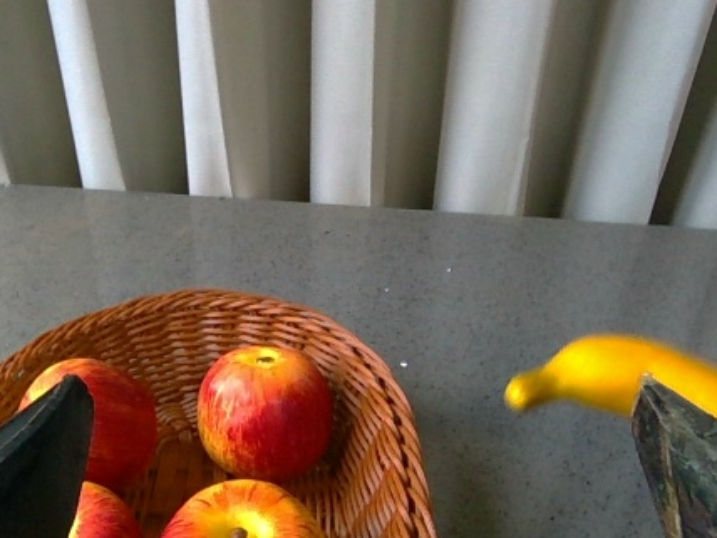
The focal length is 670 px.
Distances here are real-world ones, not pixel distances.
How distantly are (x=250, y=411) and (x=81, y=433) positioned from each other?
0.810 feet

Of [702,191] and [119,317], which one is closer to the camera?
[119,317]

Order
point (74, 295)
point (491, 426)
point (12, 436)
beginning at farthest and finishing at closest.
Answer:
point (74, 295) → point (491, 426) → point (12, 436)

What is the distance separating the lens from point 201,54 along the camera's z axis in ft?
1.980

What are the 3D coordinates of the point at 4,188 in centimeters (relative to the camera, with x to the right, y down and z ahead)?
(-39.6, -9.0, 71.0)

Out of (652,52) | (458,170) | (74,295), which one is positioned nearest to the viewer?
(74,295)

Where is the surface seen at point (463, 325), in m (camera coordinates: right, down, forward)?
(0.081, 0.045, 0.536)

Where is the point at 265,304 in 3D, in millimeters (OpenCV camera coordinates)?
(-59, 22, 420)

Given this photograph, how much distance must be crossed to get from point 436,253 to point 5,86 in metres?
0.476

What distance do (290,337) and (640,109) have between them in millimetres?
416

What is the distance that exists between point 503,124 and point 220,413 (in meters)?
0.420

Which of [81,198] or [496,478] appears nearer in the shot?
[496,478]

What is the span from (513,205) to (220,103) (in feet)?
1.013

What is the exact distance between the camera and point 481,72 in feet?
2.037

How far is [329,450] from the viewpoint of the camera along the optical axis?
0.377 m

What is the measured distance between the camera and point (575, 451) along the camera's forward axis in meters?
0.430

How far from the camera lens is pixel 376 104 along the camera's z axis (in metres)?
0.633

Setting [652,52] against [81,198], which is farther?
[81,198]

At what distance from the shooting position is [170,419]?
41.2 cm

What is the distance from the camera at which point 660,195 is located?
0.711 metres

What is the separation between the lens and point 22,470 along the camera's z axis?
7.5 centimetres

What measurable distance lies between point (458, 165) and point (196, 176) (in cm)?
27.3

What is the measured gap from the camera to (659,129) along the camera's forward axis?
0.638 m
